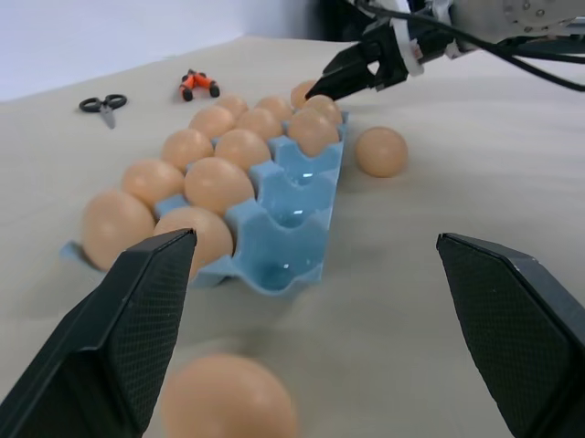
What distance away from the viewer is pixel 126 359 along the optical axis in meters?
0.062

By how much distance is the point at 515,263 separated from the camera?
73 millimetres

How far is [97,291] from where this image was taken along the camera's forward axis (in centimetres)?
6.6

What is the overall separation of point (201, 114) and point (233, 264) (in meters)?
0.178

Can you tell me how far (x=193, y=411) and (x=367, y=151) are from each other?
26.1 centimetres

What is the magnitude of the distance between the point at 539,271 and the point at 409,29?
31.6cm

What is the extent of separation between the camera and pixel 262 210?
0.676 feet

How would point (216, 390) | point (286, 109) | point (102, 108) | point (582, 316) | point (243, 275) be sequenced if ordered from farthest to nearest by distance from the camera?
point (102, 108)
point (286, 109)
point (243, 275)
point (216, 390)
point (582, 316)

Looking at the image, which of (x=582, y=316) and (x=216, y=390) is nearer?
(x=582, y=316)

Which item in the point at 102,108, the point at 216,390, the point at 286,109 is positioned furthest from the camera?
the point at 102,108

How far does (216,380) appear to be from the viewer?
12.1cm

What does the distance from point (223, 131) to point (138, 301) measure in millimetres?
252

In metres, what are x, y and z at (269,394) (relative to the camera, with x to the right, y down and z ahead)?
(-0.008, 0.059, 0.121)

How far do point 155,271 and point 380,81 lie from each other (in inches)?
13.28

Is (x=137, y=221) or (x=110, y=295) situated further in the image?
(x=137, y=221)

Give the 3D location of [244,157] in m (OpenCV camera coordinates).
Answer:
(-0.032, -0.043, 0.246)

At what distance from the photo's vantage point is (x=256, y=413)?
116 millimetres

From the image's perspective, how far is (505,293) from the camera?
7.2 cm

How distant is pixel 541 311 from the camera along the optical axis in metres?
0.063

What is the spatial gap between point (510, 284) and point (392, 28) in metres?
0.316

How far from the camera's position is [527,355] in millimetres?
65

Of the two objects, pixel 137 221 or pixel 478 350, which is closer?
pixel 478 350

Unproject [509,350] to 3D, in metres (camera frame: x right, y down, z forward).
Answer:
(0.043, 0.026, 0.070)
